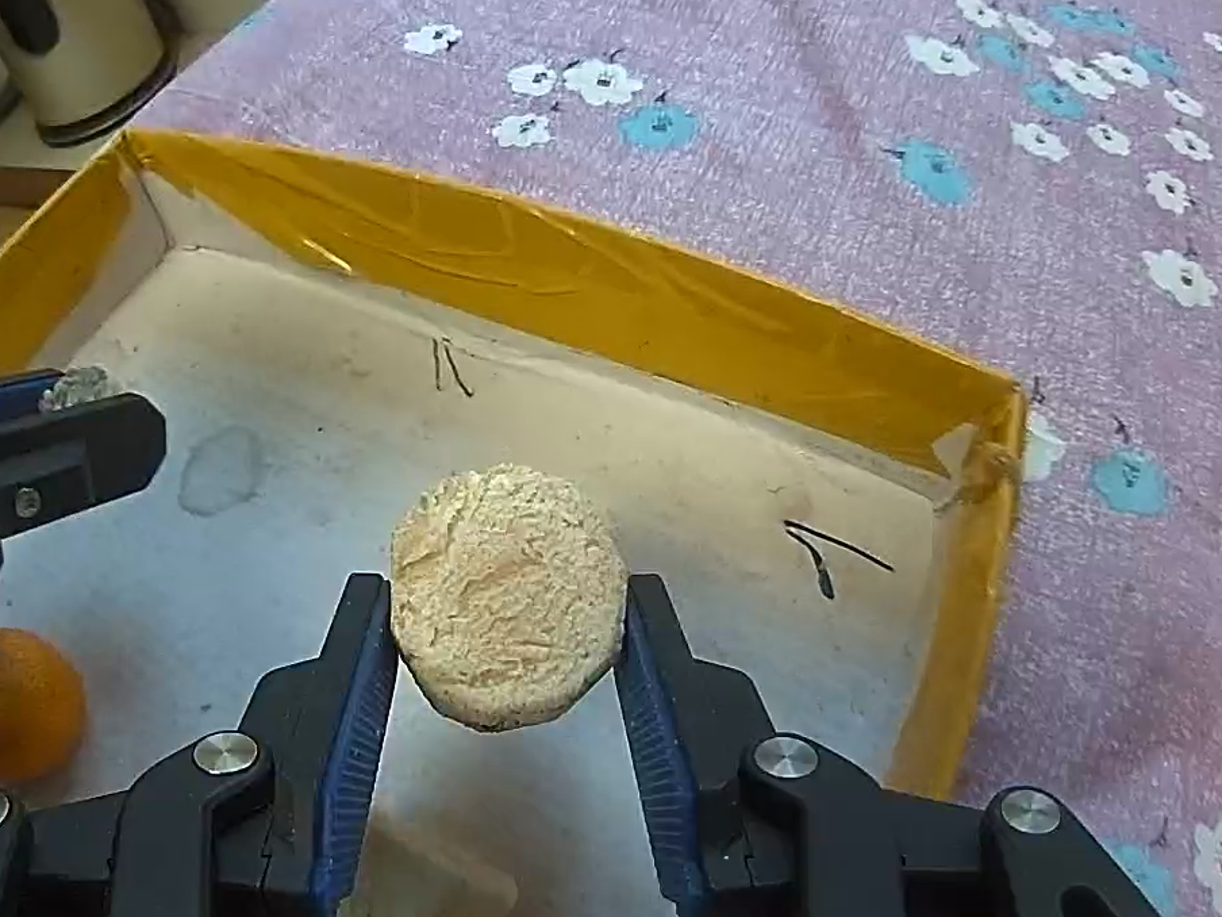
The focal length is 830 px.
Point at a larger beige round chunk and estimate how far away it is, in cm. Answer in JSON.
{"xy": [504, 570], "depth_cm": 11.1}
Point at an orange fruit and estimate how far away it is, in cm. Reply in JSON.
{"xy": [16, 722], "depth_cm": 13.3}
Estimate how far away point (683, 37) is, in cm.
26.6
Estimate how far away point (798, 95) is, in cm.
24.0
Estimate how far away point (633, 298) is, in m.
0.166
